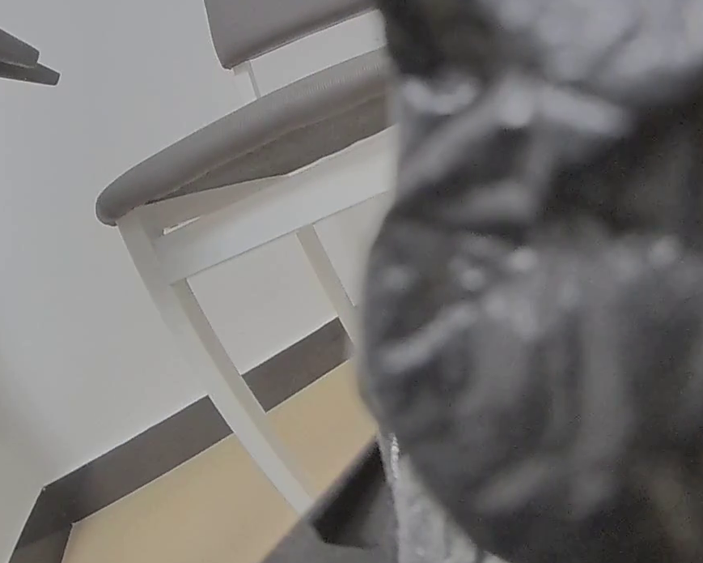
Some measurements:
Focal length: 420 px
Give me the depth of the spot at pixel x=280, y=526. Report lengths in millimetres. about 577 millimeters
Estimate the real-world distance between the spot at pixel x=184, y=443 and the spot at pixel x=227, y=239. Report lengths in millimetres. about 700 millimeters
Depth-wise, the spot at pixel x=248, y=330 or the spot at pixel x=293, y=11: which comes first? the spot at pixel x=293, y=11
